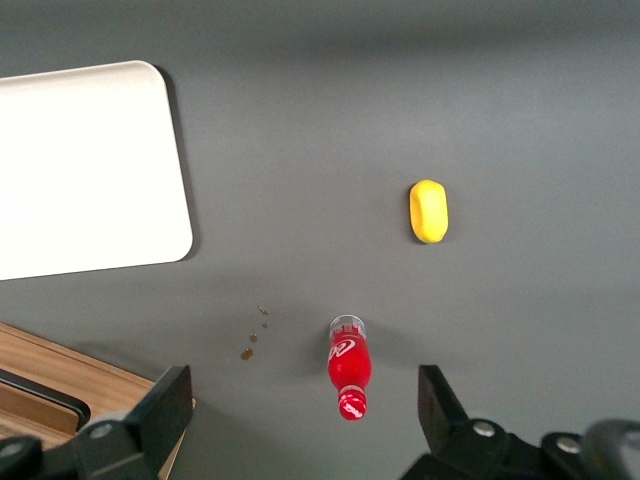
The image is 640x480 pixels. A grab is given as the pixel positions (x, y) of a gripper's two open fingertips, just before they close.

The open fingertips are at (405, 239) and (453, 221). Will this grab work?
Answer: Yes

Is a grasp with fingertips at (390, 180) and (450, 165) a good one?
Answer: No

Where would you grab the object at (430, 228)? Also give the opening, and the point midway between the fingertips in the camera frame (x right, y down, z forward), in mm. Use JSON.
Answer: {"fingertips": [[402, 213], [448, 209]], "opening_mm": 61, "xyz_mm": [134, -38, 512]}

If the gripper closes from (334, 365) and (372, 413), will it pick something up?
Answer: Yes

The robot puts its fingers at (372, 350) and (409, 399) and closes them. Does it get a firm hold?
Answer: No

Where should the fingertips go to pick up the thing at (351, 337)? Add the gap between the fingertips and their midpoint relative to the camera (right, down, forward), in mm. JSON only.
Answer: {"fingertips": [[327, 387], [373, 384]], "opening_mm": 49, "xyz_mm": [27, 154, 405]}

